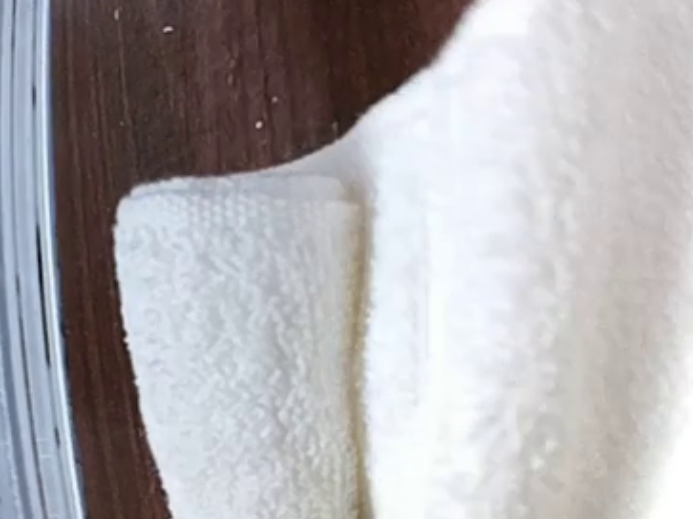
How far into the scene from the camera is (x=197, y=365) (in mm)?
79

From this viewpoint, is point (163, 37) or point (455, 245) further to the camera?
point (163, 37)

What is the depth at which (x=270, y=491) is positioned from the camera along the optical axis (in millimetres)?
79

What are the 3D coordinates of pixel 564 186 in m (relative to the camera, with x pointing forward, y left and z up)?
(0.063, -0.022, 0.007)

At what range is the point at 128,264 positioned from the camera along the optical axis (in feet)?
0.274

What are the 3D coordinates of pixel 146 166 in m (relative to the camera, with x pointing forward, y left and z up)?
(0.156, 0.050, 0.023)

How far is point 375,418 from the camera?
7.9cm

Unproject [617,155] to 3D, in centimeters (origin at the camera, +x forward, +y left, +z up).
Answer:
(6.1, -2.8, 1.0)

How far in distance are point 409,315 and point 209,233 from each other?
1.03 inches

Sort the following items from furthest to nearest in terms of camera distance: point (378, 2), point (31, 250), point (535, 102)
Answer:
point (31, 250)
point (378, 2)
point (535, 102)

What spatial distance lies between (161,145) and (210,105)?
0.023 m

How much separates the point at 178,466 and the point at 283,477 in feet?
0.049

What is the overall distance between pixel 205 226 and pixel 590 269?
4.5cm

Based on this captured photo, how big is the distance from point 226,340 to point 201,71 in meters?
0.081

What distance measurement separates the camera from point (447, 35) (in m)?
0.092

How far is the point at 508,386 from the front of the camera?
0.066 m

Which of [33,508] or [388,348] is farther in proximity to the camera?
[33,508]

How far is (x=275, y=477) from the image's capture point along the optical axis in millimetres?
79

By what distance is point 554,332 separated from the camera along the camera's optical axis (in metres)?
0.065

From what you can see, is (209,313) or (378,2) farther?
(378,2)

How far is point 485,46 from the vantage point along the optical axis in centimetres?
6.5

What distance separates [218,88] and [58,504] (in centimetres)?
17.0

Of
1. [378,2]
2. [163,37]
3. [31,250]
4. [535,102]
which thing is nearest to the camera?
[535,102]
